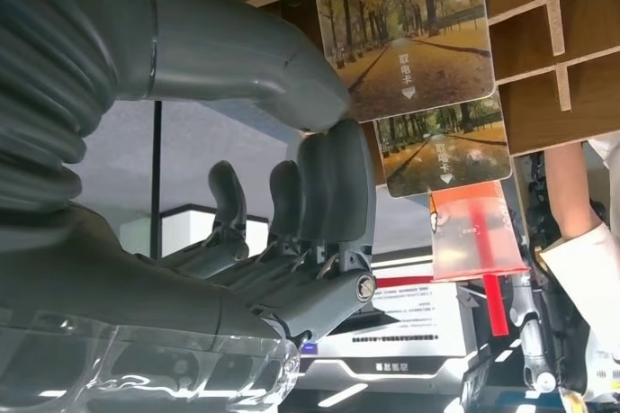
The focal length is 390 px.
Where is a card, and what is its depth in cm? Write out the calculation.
Pixel: (443, 145)
Endpoints: (381, 159), (505, 135)
Apparent size = sqrt((505 - 381)^2 + (159 - 135)^2) = 126 px
Actual size ≈ 5.3 cm
Distance = focal length * actual size / apparent size = 390 * 5.3 / 126 = 16.4 cm
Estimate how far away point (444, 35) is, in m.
0.12
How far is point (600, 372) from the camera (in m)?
1.58
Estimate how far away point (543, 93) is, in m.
0.15
